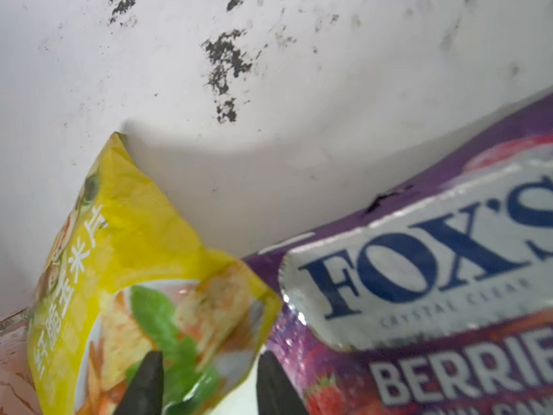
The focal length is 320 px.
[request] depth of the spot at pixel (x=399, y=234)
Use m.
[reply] approximately 0.11 m
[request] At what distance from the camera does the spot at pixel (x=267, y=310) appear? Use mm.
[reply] approximately 114 mm
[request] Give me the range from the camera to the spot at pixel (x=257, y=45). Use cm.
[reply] approximately 16 cm
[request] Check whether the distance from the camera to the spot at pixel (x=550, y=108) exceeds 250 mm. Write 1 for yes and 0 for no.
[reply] 0
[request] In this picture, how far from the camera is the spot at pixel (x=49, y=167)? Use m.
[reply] approximately 0.20 m
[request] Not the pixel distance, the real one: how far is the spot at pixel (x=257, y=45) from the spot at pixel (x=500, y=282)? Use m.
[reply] approximately 0.13 m
